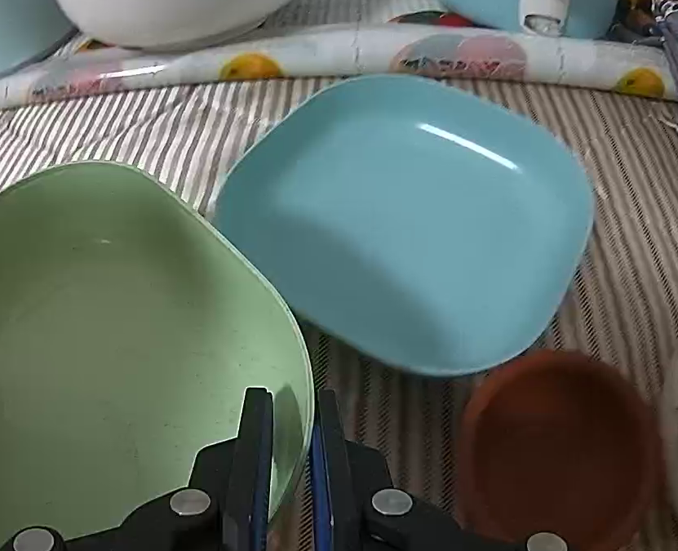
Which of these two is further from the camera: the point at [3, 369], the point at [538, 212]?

the point at [538, 212]

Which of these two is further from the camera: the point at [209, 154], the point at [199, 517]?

the point at [209, 154]

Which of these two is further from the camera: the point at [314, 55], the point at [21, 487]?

the point at [314, 55]

